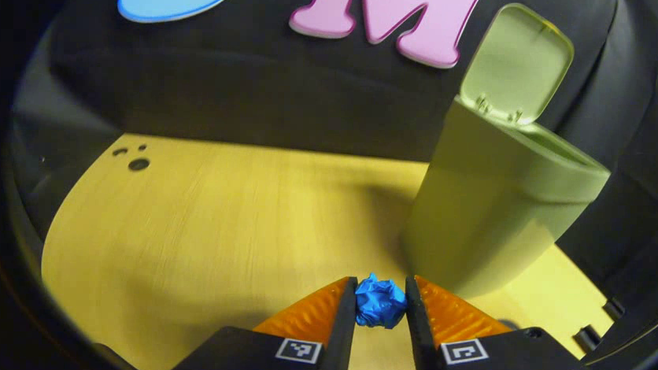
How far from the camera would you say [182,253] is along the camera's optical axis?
321mm

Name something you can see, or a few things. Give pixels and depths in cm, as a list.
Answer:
- sage-green plastic desktop bin [496, 216]: 21.6 cm
- small blue crumpled paper ball [379, 302]: 11.8 cm
- pale wooden worktop [206, 223]: 38.3 cm

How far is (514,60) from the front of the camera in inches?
9.61

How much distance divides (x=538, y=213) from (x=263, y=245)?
37.1cm

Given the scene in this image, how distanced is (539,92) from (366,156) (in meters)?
0.43

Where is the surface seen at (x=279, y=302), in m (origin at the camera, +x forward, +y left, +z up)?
(0.297, 0.072, -0.174)

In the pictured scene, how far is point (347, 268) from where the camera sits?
36.7 centimetres

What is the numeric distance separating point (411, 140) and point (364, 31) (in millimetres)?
322

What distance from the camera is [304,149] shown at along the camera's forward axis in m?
0.60

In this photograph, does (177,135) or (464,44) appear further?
(177,135)

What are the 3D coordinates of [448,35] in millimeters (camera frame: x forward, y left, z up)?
(381, -224, 341)

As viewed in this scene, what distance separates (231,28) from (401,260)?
55.0 centimetres

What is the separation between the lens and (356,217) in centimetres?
47.1

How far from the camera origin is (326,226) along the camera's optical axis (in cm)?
43.7

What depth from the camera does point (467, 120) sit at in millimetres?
261

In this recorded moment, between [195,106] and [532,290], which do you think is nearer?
[532,290]

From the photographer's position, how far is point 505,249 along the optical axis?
0.757ft

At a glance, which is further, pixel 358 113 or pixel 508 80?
pixel 358 113
